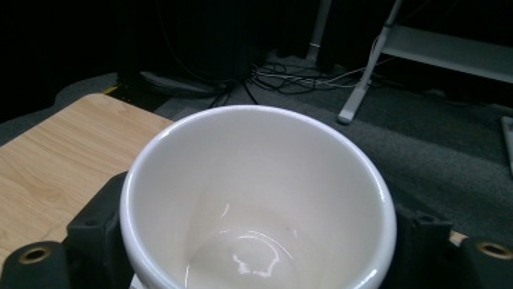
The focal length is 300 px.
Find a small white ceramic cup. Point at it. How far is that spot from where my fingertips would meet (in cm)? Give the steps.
Where the fingertips would meet: pixel (243, 183), depth: about 11.2 cm
Small white ceramic cup: pixel (257, 210), depth: about 11.5 cm
Ahead = object depth - fingertip depth = 11.5 - 11.2 = 0.3 cm
Right of the fingertips: about 0.6 cm
Down from the fingertips: about 1.1 cm
Distance = sqrt(ahead^2 + right^2 + down^2) = sqrt(0.3^2 + 0.6^2 + 1.1^2) = 1.3 cm
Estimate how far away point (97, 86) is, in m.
1.60
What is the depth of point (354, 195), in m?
0.09
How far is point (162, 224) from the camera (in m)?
0.09
